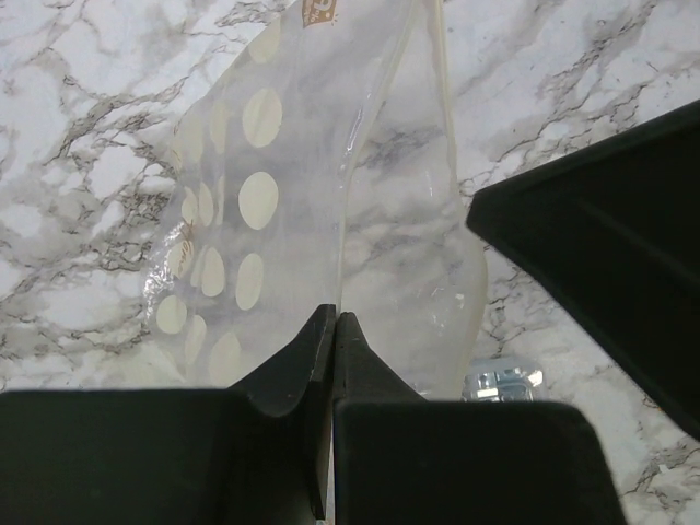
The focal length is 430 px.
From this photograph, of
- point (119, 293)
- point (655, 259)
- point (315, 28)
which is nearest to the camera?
point (655, 259)

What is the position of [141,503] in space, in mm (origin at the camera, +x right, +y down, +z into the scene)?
(-14, 16, 29)

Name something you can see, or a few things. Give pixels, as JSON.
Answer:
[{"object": "soft see-through plastic bag", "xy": [286, 208]}]

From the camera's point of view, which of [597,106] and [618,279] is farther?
[597,106]

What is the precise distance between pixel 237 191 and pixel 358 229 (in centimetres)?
10.7

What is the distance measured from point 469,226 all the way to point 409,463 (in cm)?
10.2

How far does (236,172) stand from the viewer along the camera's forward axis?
1.186 ft

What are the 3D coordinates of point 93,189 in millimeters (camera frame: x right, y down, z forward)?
(-234, -71, 384)

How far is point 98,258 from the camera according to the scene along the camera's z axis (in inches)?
15.08

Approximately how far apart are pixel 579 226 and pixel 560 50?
30.5 cm

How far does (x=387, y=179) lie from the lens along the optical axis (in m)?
0.35

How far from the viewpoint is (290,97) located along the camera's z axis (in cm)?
35.6

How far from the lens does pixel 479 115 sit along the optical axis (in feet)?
1.12

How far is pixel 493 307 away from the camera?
13.34 inches

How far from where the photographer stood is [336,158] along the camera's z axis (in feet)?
1.15

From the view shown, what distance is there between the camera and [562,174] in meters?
0.10

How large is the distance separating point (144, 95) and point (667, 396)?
1.387 feet

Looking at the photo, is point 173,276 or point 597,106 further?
point 173,276
